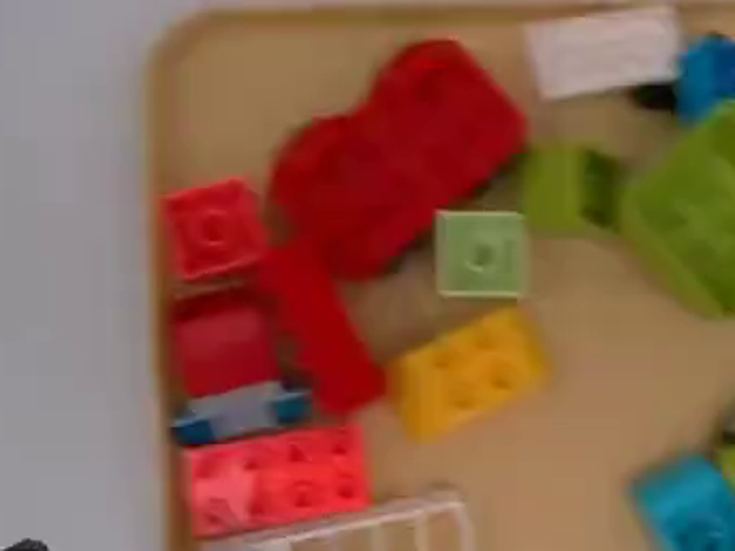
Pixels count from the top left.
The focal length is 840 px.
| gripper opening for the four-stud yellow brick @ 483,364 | 33 mm. |
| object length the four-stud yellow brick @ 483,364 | 59 mm. |
